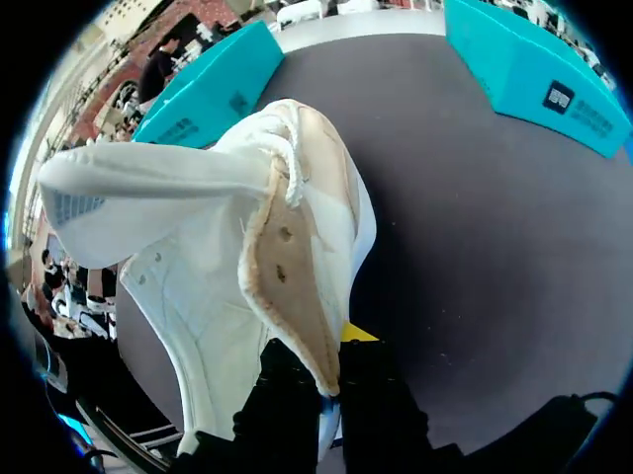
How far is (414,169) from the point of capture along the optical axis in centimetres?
20.1

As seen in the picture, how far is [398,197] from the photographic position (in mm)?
200

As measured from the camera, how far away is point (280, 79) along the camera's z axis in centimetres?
33.2

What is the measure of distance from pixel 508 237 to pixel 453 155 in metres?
0.109

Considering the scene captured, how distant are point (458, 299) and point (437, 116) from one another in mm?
222

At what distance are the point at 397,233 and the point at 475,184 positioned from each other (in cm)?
10.6

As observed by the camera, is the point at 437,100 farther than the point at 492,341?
Yes

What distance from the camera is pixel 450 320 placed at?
0.158 meters

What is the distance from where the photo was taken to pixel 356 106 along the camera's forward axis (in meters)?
0.247

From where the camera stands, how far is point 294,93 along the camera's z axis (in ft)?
0.979

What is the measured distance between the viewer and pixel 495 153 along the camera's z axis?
17.4cm

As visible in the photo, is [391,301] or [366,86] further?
[366,86]

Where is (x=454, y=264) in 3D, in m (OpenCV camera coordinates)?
(0.115, 0.020, 0.169)

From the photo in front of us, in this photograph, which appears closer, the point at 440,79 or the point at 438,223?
the point at 438,223

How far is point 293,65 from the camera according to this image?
0.339m

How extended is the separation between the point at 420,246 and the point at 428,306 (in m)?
0.057

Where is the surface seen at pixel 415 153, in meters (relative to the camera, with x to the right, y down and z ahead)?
(0.095, -0.100, 0.205)
